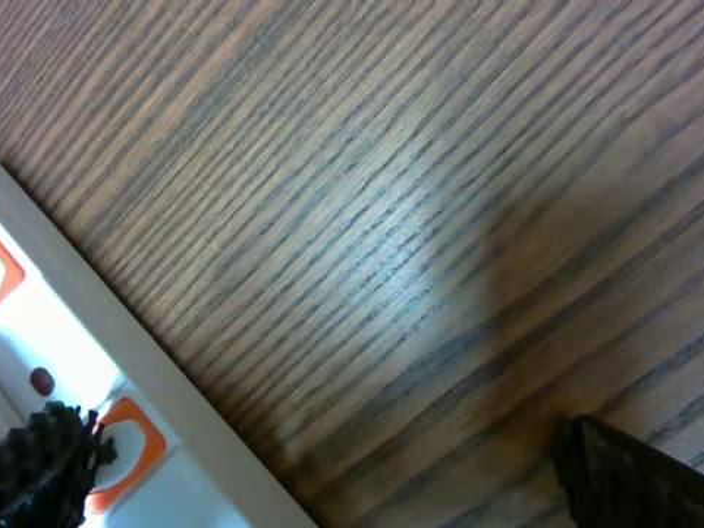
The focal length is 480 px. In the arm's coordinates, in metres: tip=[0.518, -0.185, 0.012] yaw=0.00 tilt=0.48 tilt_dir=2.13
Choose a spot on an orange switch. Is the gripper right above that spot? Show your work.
Orange switch: at (122, 437)
Spot straight below the gripper: (356, 405)
Error right in the image ≈ -0.050 m
Error up in the image ≈ -0.006 m
Image right, in the arm's axes = (cos(yaw), sin(yaw)) = (cos(0.00), sin(0.00)) = (1.000, 0.000)
Image up, in the arm's axes = (-sin(yaw), cos(yaw)) = (0.000, 1.000)
Move = error right × image right + error up × image up = -0.050 × (1.000, 0.000) + (-0.006) × (0.000, 1.000) = (-0.050, -0.006) m
Target = tip + move = (0.518, -0.185) + (-0.050, -0.006) = (0.468, -0.191) m
Distance to move = √((-0.050)² + (-0.006)²) = 0.050 m
Lined up (within 0.02 m)? 0.050 ≥ 0.02, so no
